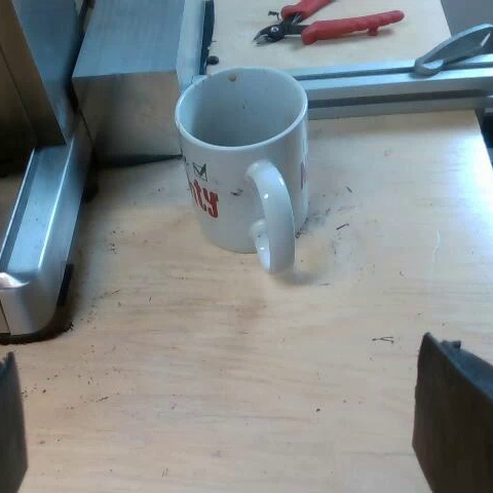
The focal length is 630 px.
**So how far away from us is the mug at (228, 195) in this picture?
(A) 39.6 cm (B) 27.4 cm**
(A) 39.6 cm

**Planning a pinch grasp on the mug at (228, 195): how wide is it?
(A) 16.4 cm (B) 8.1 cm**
(B) 8.1 cm

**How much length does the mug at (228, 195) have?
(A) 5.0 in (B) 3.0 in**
(A) 5.0 in

